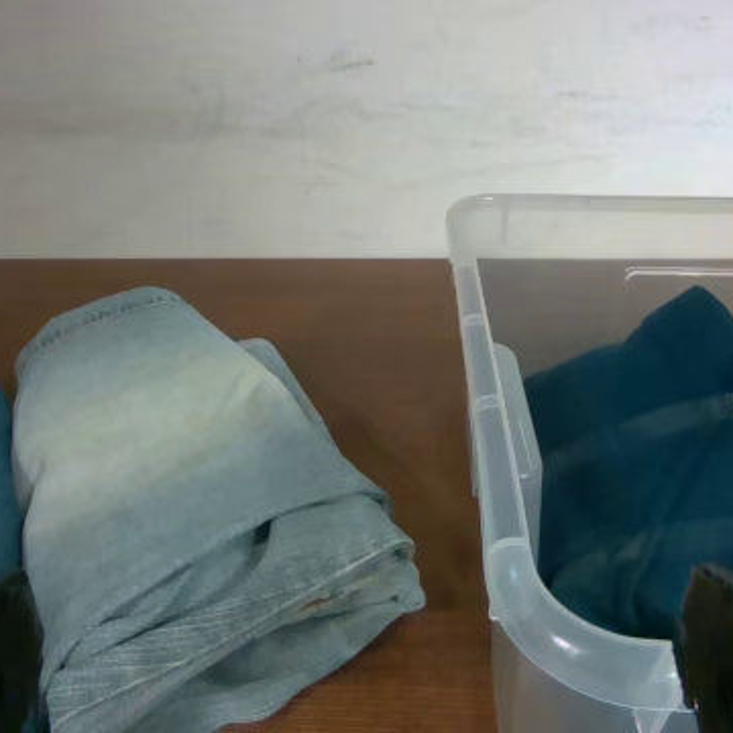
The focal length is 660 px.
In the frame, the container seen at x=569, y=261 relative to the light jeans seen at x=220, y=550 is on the right.
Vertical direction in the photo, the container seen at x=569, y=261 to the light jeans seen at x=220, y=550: down.
